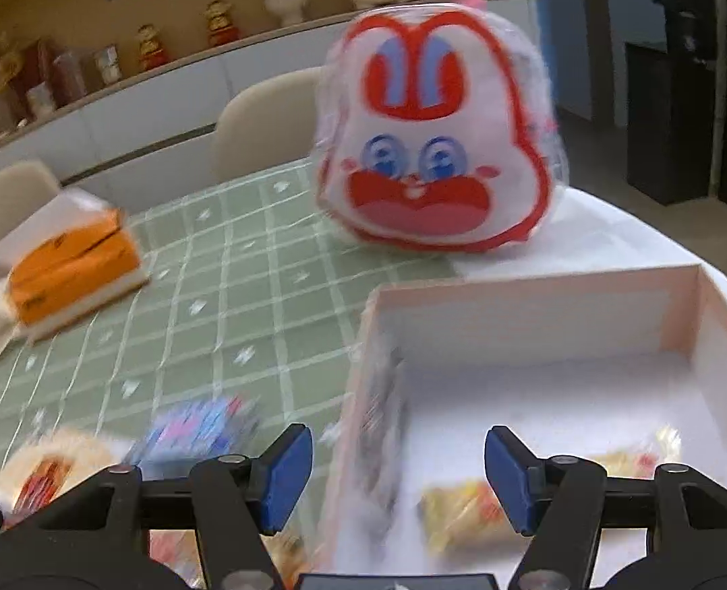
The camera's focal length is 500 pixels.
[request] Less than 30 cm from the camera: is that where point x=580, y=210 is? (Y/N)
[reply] N
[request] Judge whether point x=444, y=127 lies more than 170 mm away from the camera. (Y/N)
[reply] Y
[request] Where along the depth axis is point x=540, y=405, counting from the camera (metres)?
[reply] 0.269 m
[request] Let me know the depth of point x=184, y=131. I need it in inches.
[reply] 49.0 in
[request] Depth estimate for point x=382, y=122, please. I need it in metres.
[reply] 0.378 m
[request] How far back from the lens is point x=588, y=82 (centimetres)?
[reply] 258.5 cm
